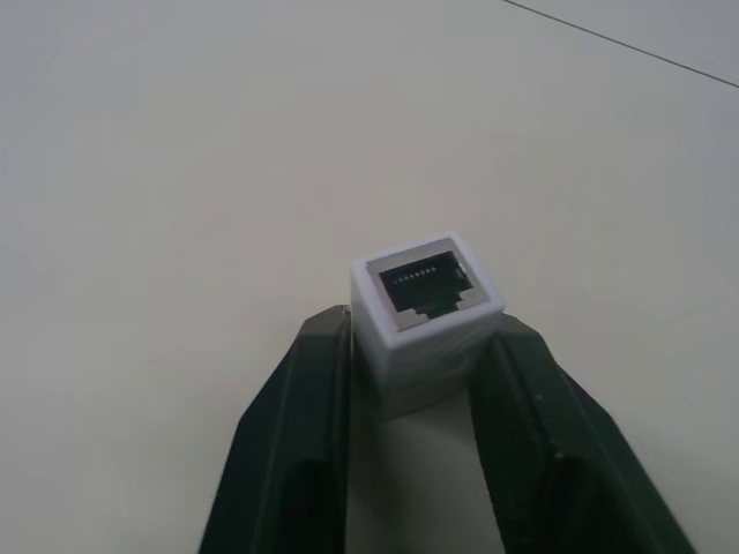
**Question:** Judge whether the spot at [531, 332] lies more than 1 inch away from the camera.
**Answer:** Yes

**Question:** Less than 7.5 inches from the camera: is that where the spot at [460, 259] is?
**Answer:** Yes

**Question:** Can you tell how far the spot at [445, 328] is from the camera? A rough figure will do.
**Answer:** Somewhere near 3 inches.

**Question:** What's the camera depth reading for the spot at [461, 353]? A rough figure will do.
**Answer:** That's 3 inches.

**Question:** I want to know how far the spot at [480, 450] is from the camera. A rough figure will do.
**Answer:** Estimated at 3 inches.

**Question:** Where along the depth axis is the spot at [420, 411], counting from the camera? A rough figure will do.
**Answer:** That's 3 inches.

